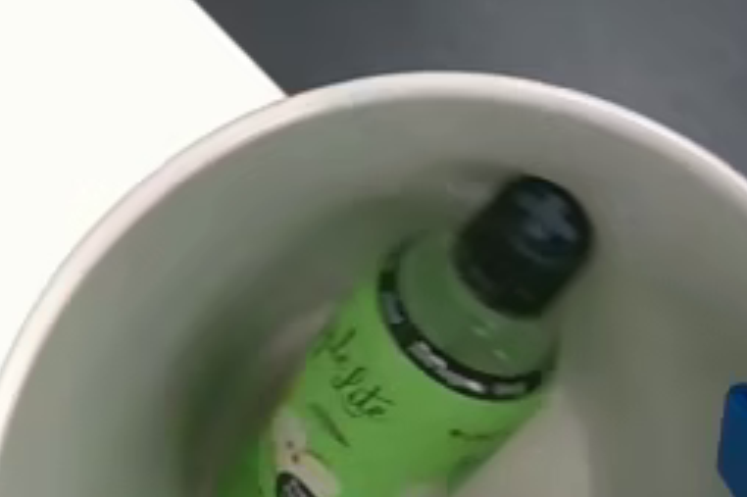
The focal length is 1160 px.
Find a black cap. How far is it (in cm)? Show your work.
Position in the image: (524, 242)
Edges: (477, 295), (571, 194)
Span in pixels = √((571 − 477)² + (295 − 194)²) = 138 px
Real span ≈ 3.5 cm
Distance from the camera = focal length × real span ÷ span in pixels = 1160 × 3.5 ÷ 138 = 29.4 cm
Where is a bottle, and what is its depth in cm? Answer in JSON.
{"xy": [430, 366], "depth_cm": 29.9}
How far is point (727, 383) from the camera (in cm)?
31.0
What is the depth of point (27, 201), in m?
0.499
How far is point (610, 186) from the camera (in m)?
0.287
